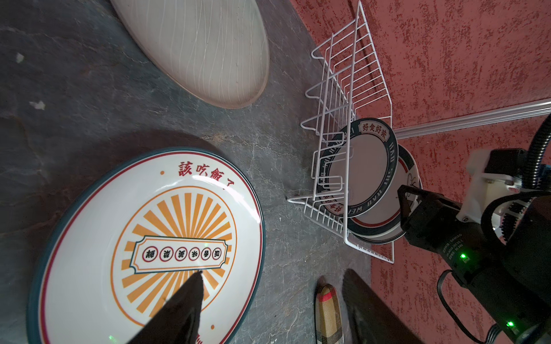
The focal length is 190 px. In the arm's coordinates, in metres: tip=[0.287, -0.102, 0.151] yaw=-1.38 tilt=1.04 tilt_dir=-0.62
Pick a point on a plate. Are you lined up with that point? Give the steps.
Plate: pixel (167, 219)
Spot straight below the gripper: (161, 245)
Error right in the picture ≈ 0.003 m
Error up in the picture ≈ 0.023 m
Picture right, in the arm's axes = (cos(yaw), sin(yaw)) = (cos(-1.38), sin(-1.38)) = (0.190, -0.982)
Picture up, in the arm's axes = (-sin(yaw), cos(yaw)) = (0.982, 0.190)
Move = error right × picture right + error up × picture up = 0.003 × (0.190, -0.982) + 0.023 × (0.982, 0.190) = (0.023, 0.001) m
New position = tip + move = (0.287, -0.102) + (0.023, 0.001) = (0.310, -0.101) m
Length of the move = √(0.023² + 0.001²) = 0.023 m
Lined up (within 0.02 m)? 0.023 ≥ 0.02, so no
